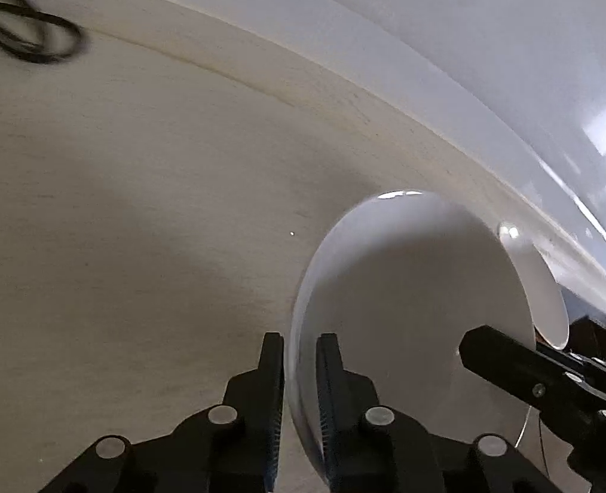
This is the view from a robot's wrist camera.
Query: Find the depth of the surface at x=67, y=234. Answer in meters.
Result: 0.131 m.
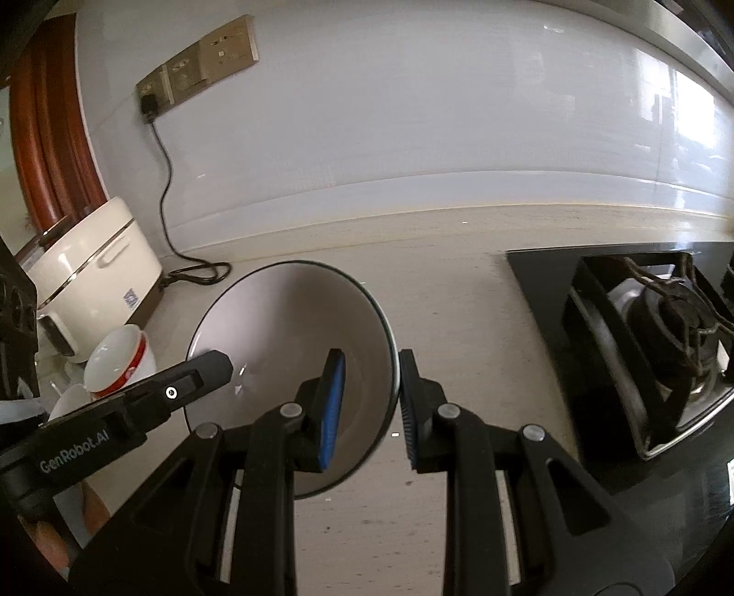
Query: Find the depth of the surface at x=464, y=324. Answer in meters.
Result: 0.266 m.
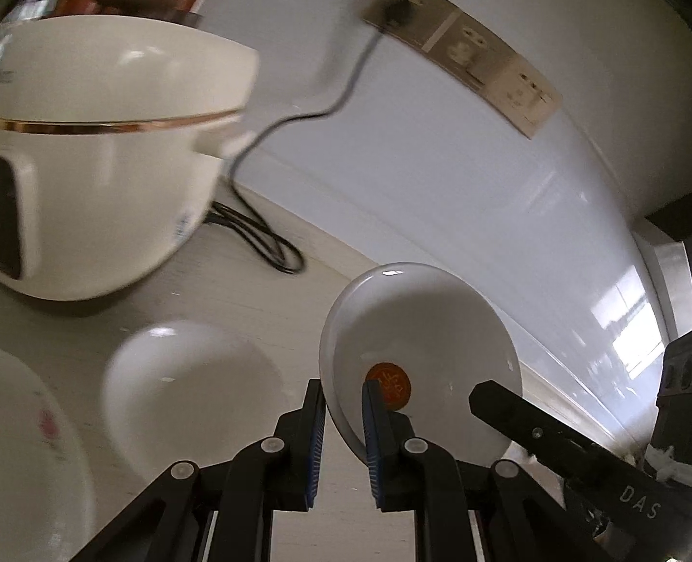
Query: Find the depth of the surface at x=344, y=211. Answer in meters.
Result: 0.379 m.
